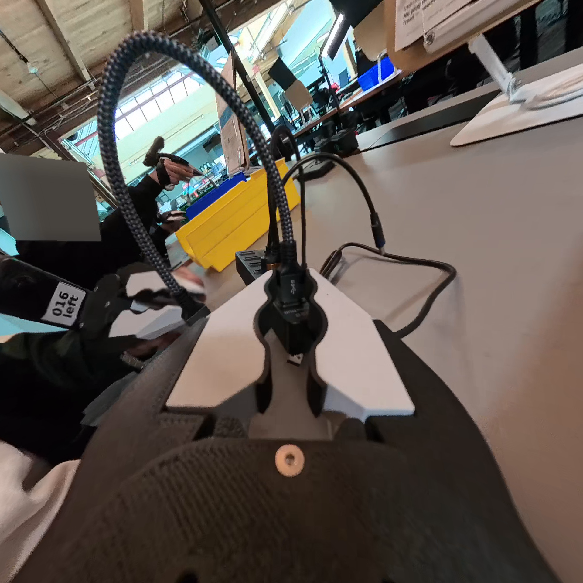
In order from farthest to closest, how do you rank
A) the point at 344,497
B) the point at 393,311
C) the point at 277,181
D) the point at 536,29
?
the point at 536,29
the point at 393,311
the point at 277,181
the point at 344,497

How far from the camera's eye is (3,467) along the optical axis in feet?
0.720

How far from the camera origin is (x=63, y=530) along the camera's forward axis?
0.044m

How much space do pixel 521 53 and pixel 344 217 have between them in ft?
6.423

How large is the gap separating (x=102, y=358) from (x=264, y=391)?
39.4 centimetres

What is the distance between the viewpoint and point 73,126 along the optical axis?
4634 mm

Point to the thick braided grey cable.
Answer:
(127, 205)

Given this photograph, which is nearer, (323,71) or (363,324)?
(363,324)

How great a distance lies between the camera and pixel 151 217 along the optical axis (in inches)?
33.52

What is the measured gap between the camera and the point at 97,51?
428.2 cm

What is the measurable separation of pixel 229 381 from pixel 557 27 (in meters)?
4.057

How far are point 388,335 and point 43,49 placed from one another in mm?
6206

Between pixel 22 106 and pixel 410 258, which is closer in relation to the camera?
pixel 410 258

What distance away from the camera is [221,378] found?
0.071m

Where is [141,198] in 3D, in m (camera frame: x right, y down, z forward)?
(-0.505, -0.312, 0.822)

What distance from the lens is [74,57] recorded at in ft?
11.859

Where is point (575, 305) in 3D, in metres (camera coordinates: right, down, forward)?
(0.165, 0.008, 0.142)

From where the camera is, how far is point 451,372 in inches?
5.96
